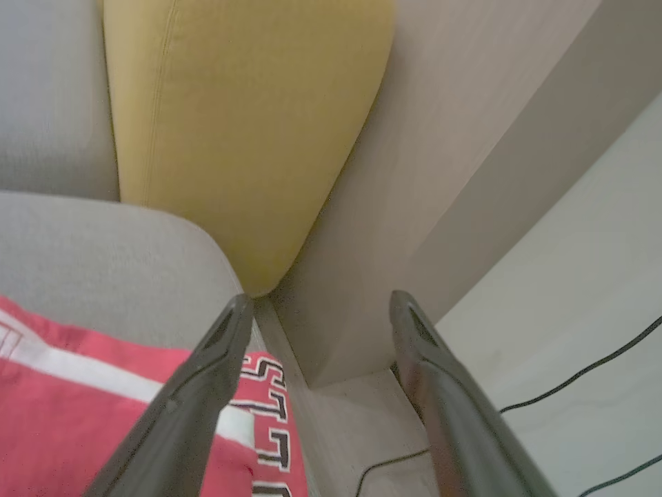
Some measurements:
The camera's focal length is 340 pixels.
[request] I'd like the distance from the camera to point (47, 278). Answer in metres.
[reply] 0.25 metres
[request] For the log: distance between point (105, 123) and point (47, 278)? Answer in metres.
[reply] 0.36 metres
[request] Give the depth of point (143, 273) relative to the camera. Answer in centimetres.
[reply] 30 centimetres
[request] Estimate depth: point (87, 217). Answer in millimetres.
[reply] 324 millimetres
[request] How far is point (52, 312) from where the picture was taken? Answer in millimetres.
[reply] 229 millimetres
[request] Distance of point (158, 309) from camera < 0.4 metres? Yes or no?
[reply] Yes
